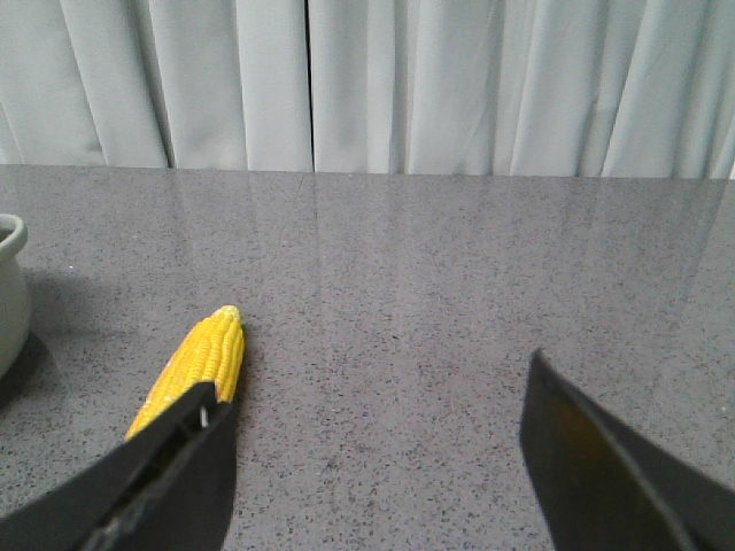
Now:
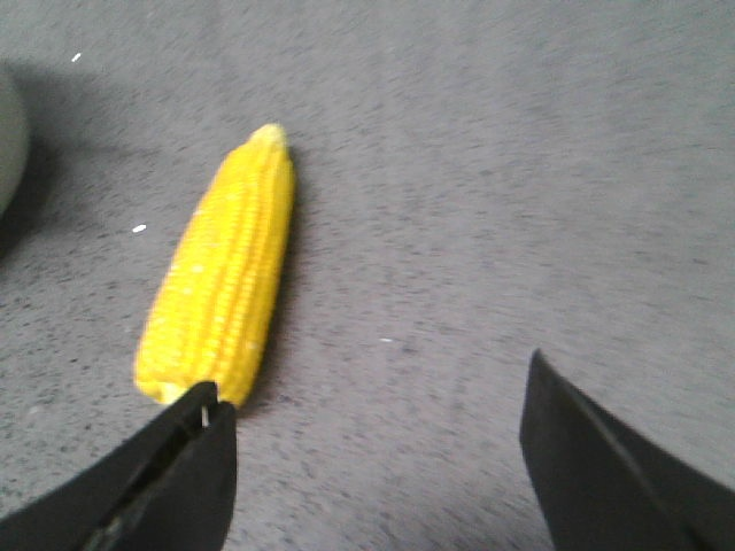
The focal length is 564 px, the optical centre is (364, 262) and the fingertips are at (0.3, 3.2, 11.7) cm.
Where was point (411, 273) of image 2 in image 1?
[336, 410]
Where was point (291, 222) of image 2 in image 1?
[241, 376]
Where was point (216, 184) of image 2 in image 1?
[184, 344]
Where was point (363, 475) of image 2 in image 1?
out of view
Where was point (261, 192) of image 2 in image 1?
[220, 347]
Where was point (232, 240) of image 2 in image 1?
[196, 378]
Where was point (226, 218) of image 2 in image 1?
[192, 364]
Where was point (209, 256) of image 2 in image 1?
[177, 389]
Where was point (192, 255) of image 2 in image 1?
[164, 390]
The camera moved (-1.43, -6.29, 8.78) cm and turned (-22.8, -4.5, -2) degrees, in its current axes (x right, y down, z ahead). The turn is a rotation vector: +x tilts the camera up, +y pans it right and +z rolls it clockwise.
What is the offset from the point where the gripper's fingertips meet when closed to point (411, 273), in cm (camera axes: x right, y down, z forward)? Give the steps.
Match in image 1: (336, 410)
Lens distortion: small
Corrected for the turn = (336, 410) rotated by (22.8, 4.5, 2) degrees = (380, 181)
Parallax in y = 181 - 273 = -92 px
Pixels from centre = 181 - 262 = -81 px
Depth = (focal length · move down - pixels from centre · move ahead) / parallax = (564 · (-6.29) - (-81) · 8.78) / (-92) = (-3547.56 - (-711.18)) / (-92) = -2836.38 / (-92) = 30.8 cm
Right of the camera = (x - centre x) · depth / focal length = (411 - 364) · 30.8 / 564 = 2.6 cm
Down from the camera = (y - centre y) · depth / focal length = (273 - 262) · 30.8 / 564 = 0.6 cm
From the fingertips = (right, down, depth) - fingertips = (2.6, 0.6, 30.8) - (0.3, 3.2, 11.7) = (2.3, -2.6, 19.1) cm
Between the fingers? no
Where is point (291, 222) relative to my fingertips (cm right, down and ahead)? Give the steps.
Match in image 1: (241, 376)
Lens distortion: small
Corrected for the turn = (241, 376) rotated by (22.8, 4.5, 2) degrees = (287, 145)
Parallax in y = 145 - 222 = -77 px
Pixels from centre = 145 - 262 = -117 px
Depth = (focal length · move down - pixels from centre · move ahead) / parallax = (564 · (-6.29) - (-117) · 8.78) / (-77) = (-3547.56 - (-1027.26)) / (-77) = -2520.3 / (-77) = 32.7 cm
Right of the camera = (x - centre x) · depth / focal length = (291 - 364) · 32.7 / 564 = -4.2 cm
Down from the camera = (y - centre y) · depth / focal length = (222 - 262) · 32.7 / 564 = -2.3 cm
From the fingertips = (right, down, depth) - fingertips = (-4.2, -2.3, 32.7) - (0.3, 3.2, 11.7) = (-4.5, -5.5, 21.0) cm
Between the fingers? no
